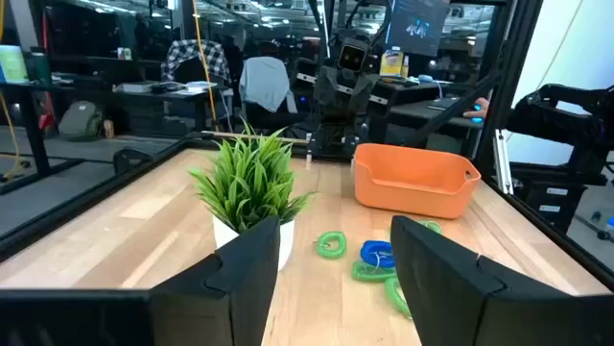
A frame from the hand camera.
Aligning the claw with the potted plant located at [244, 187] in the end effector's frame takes 2.8 in left and 2.1 in down.
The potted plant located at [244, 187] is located 7.7 in from the end effector's fingertips.
